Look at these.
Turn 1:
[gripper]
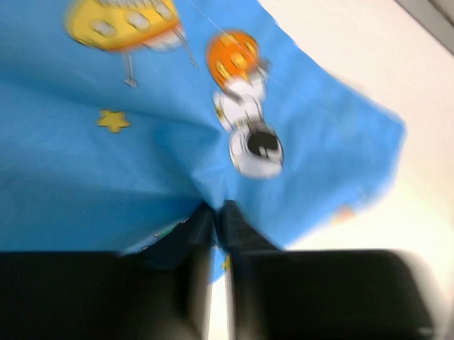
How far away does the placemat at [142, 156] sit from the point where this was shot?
Somewhere near 14.1 centimetres.
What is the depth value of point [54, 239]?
About 12.9 centimetres.
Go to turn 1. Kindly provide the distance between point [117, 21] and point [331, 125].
approx 15.9 centimetres
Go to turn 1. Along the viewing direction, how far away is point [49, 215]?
The depth is 12.6 centimetres.
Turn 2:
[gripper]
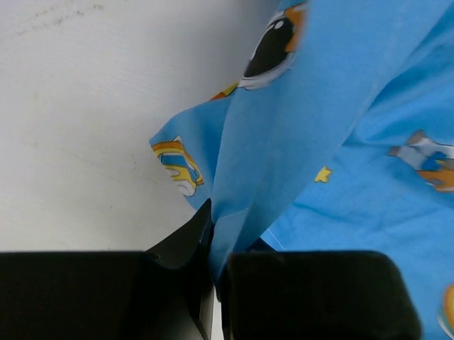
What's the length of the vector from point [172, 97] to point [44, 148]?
~10.5 centimetres
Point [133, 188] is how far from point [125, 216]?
Around 2.1 centimetres, point to point.
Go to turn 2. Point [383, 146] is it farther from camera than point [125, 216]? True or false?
False.
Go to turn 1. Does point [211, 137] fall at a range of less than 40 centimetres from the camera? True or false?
True.
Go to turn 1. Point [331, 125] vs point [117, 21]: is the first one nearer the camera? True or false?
False.
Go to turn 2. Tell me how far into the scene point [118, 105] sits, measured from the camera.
About 19.5 centimetres from the camera.
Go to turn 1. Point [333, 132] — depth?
Roughly 21.3 centimetres.
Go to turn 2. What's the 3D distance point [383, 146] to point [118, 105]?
I'd say 17.6 centimetres.
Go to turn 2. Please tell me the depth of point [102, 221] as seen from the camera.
Somewhere near 20.2 centimetres.
